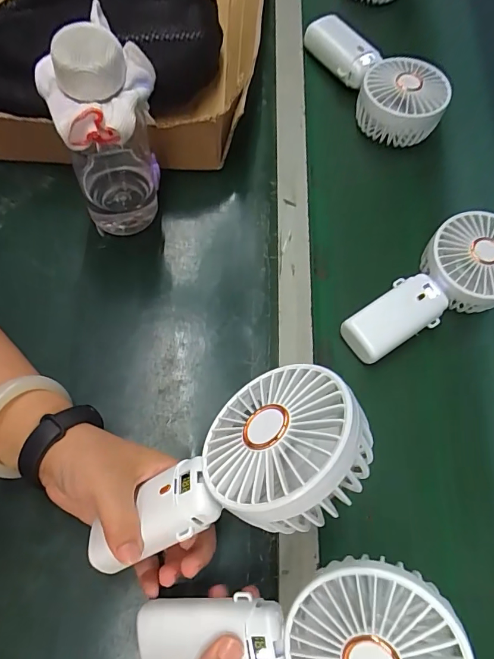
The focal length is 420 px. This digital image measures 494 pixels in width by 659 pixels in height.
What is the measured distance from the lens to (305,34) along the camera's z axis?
54.8cm

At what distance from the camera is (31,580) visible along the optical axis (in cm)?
27.3

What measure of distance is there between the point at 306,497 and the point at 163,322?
9.19 inches

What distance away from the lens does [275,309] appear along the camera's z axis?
39.7 centimetres

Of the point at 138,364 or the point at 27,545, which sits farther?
the point at 138,364

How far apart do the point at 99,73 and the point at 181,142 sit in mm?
122

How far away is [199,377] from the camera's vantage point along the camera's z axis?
355 mm

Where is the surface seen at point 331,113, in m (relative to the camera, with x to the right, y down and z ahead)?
(0.095, -0.243, 0.554)

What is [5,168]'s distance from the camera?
42.0 centimetres

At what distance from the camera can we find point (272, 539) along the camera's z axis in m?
0.300

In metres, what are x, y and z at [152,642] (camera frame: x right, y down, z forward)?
(-0.059, 0.196, 0.230)

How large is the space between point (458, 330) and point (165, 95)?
1.196ft

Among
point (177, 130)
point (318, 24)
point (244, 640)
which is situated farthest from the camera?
point (318, 24)

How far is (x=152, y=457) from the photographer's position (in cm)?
26.8

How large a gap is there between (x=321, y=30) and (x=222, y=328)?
37.7 cm

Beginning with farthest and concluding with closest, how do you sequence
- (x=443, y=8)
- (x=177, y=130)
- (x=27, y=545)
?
(x=443, y=8), (x=177, y=130), (x=27, y=545)

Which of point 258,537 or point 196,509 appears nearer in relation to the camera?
point 196,509

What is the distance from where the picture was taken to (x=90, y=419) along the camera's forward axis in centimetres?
28.3

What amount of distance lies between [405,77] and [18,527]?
0.553 m

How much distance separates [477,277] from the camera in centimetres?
40.5

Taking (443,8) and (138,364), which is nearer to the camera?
(138,364)

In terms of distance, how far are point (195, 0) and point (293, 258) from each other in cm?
25.4

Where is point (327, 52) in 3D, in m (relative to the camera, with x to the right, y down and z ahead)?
(0.082, -0.288, 0.521)
